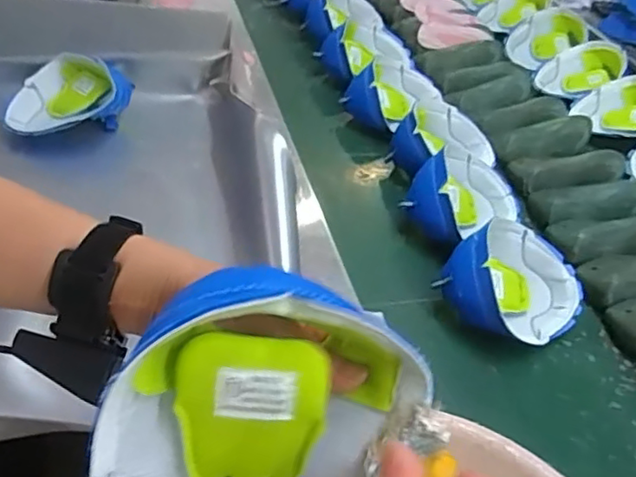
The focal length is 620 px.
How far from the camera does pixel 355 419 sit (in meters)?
0.29

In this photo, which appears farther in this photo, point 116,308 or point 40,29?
point 40,29

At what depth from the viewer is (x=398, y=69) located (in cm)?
109.3

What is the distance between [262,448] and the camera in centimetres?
27.8

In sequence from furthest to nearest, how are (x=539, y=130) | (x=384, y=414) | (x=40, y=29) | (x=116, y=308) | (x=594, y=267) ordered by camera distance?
(x=539, y=130)
(x=40, y=29)
(x=594, y=267)
(x=116, y=308)
(x=384, y=414)

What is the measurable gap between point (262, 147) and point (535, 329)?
38.0cm

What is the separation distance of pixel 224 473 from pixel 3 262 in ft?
0.60

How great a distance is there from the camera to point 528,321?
726 millimetres

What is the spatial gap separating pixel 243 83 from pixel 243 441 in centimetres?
65.2

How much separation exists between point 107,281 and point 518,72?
1.01 m

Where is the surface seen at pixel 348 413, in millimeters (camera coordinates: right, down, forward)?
(15, 86, 294)

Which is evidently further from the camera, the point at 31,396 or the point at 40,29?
the point at 40,29

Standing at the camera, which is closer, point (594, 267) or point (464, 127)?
point (594, 267)

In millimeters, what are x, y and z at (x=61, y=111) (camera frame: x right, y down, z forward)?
(-346, -167, 852)

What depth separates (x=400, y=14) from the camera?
136.0cm

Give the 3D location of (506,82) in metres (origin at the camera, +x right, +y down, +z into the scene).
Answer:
(0.338, -0.274, 1.145)

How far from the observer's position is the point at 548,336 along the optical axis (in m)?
0.70

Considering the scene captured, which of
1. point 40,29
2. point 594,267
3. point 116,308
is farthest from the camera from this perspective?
point 40,29

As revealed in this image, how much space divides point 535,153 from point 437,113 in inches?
6.73

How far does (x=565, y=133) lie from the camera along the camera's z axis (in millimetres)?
999

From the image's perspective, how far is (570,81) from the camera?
4.037 ft

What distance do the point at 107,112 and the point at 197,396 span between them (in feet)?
2.23

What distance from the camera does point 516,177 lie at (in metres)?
0.94
